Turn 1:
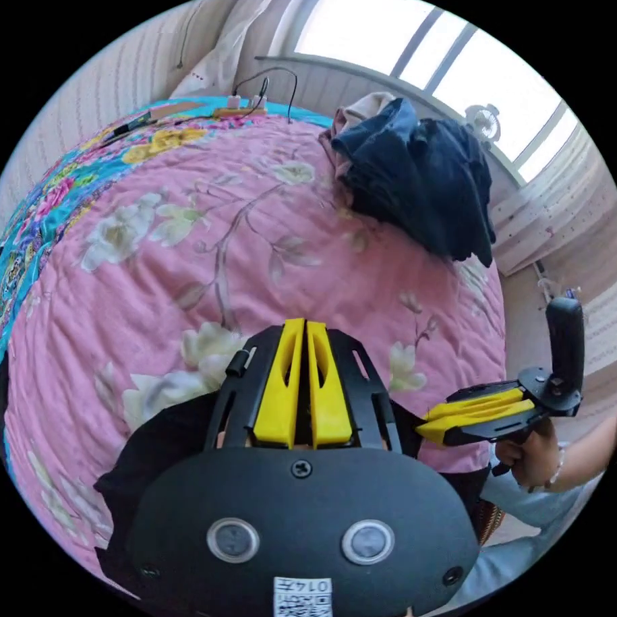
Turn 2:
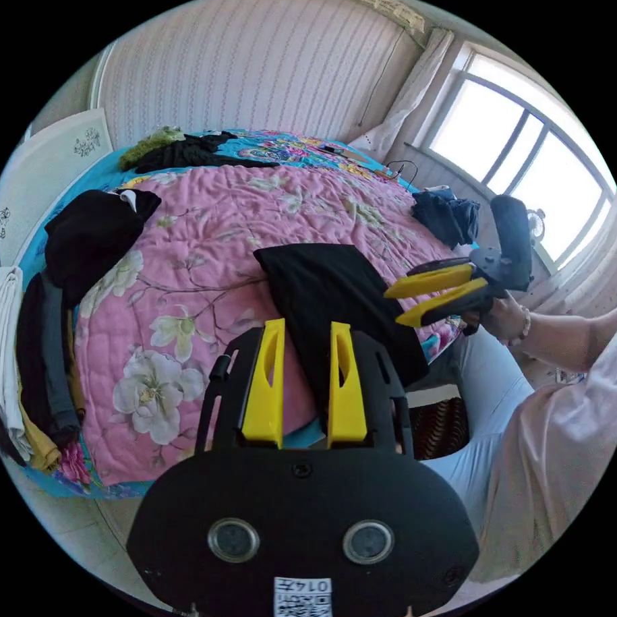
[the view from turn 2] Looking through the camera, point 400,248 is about 73 centimeters away.
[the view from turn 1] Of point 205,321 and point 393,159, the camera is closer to point 205,321.
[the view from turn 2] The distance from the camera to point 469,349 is 62 centimeters.
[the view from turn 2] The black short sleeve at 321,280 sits 46 centimeters from the camera.
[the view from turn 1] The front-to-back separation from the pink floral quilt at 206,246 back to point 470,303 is 13 centimeters.
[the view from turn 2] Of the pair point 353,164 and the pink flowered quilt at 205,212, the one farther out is point 353,164.
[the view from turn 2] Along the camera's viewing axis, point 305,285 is 44 centimeters out.
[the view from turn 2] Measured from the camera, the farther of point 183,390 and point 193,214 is point 193,214.
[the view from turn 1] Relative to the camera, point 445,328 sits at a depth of 30 centimeters.
